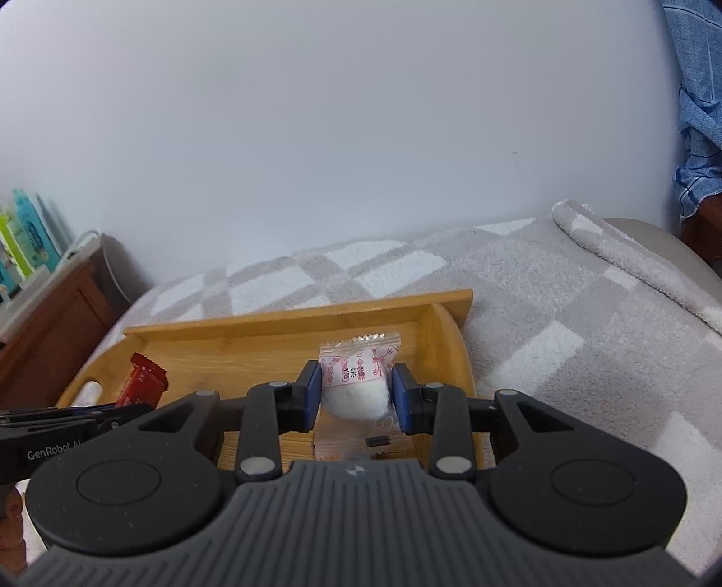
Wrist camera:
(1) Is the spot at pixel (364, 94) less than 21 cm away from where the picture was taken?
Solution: no
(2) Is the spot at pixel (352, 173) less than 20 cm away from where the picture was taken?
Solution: no
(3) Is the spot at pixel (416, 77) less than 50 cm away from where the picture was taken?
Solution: yes
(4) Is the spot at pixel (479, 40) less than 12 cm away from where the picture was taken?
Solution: no
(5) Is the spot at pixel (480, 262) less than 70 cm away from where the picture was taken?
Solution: yes
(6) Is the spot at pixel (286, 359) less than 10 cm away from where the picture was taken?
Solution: no
